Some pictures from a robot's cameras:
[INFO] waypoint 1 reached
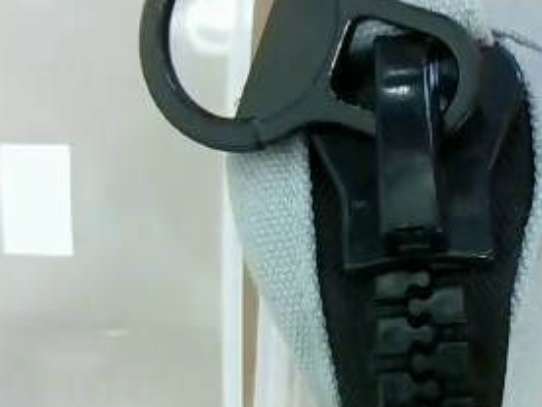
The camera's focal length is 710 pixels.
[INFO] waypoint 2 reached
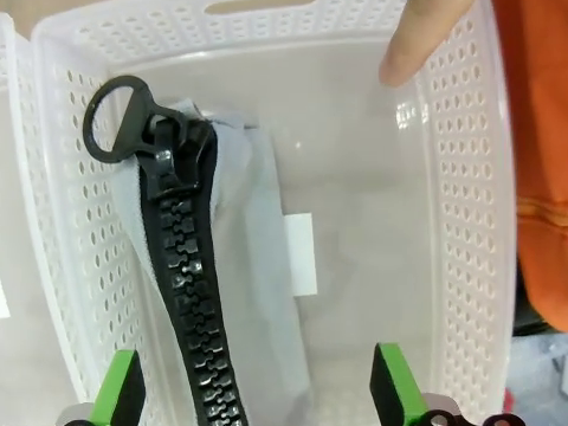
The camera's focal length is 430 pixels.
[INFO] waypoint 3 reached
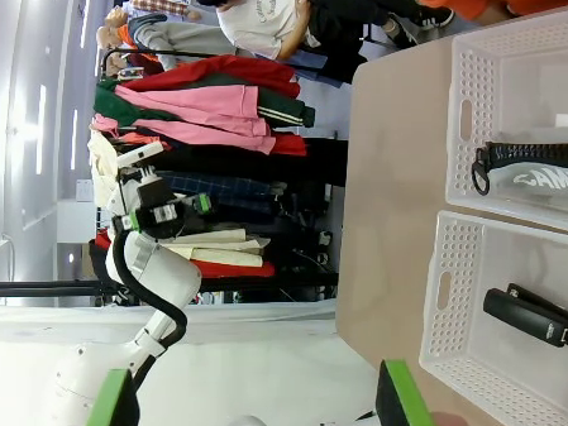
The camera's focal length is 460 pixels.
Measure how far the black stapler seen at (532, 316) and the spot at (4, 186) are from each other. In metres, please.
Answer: 4.034 metres
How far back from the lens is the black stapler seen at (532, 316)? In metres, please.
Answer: 0.439 metres
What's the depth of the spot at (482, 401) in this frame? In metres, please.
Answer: 0.471 metres
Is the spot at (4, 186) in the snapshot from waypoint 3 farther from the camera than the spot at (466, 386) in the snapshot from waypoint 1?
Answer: yes
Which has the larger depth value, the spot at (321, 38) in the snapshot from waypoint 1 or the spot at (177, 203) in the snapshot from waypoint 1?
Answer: the spot at (177, 203) in the snapshot from waypoint 1
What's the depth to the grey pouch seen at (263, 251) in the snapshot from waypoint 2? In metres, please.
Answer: 0.251 metres
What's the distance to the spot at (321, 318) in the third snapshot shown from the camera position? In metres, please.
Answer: 2.291 metres
